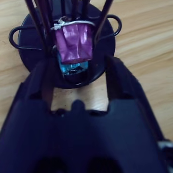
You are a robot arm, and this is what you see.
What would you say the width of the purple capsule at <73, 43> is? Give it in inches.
1.0 inches
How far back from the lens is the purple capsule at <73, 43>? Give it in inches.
3.8 inches
